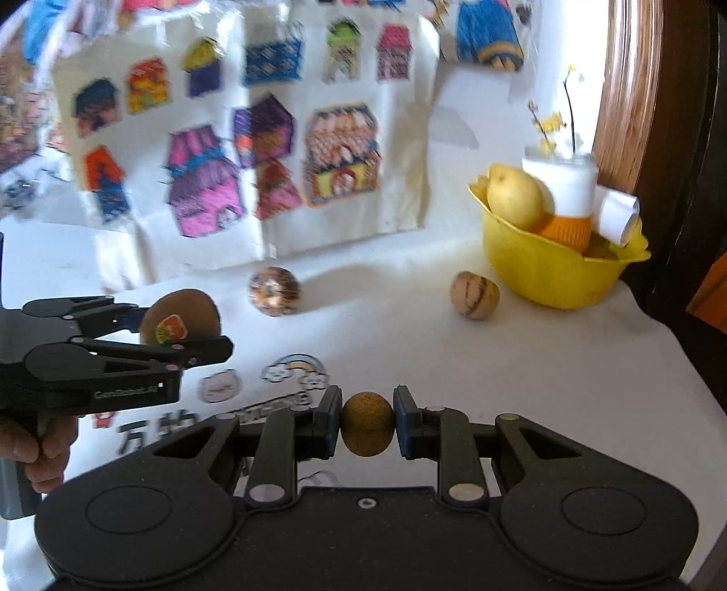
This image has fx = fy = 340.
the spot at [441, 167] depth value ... 37.2 cm
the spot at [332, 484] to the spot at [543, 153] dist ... 34.9 cm
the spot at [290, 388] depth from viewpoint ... 27.5 cm
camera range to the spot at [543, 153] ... 28.0 cm
